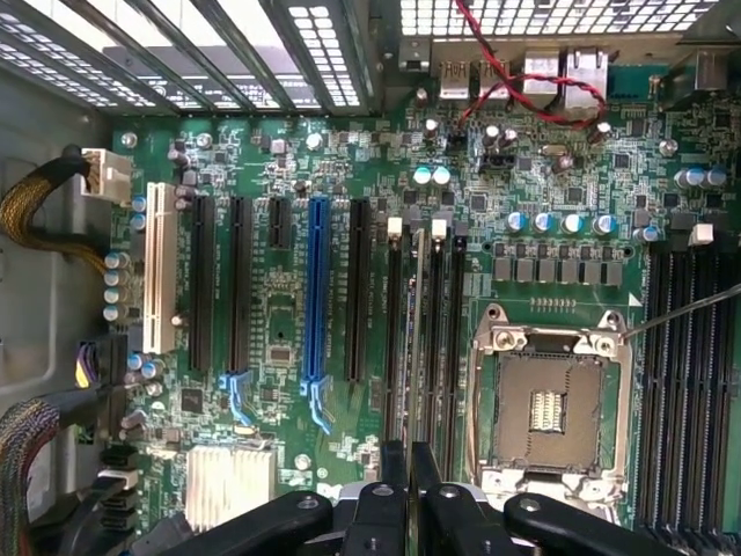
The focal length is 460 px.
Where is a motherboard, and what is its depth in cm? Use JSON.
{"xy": [332, 286], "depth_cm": 23.4}
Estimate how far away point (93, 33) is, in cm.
15.8
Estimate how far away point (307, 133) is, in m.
0.23
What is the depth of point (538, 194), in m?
0.22
